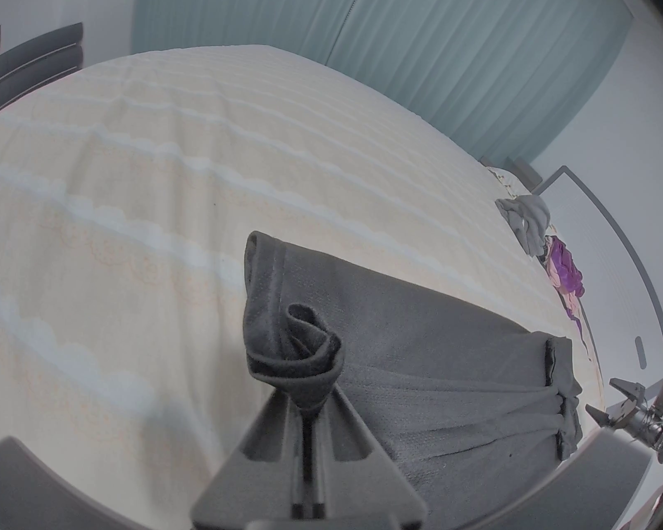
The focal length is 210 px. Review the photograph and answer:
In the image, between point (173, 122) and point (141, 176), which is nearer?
point (141, 176)

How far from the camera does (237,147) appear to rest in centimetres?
16.8

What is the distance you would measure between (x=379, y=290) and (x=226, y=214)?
115 millimetres

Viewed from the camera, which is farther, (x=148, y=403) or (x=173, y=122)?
(x=173, y=122)

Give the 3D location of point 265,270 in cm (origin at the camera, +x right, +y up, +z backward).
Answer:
(-3.5, -0.3, -11.0)

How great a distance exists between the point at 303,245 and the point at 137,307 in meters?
0.103

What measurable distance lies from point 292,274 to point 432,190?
300 mm

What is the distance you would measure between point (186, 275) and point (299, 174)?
5.20 inches

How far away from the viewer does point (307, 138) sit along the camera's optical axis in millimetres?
232

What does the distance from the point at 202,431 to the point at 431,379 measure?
143 millimetres

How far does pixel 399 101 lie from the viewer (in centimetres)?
120.9

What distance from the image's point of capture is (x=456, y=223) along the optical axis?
0.968 feet

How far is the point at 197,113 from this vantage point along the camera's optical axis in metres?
0.172

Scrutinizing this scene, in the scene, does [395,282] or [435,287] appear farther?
[435,287]

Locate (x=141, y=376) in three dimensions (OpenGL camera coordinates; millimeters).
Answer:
(-78, -47, -62)

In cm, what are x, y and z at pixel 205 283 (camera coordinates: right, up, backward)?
(-6.4, -0.9, -9.7)

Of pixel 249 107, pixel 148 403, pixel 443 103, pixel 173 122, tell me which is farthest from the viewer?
pixel 443 103

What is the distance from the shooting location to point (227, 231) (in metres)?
0.121

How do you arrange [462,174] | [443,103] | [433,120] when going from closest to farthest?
[462,174]
[443,103]
[433,120]

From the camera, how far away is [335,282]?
0.133 m

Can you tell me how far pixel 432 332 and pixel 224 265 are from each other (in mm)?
154

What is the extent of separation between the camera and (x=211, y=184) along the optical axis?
133 mm

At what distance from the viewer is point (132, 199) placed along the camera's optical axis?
3.82 inches
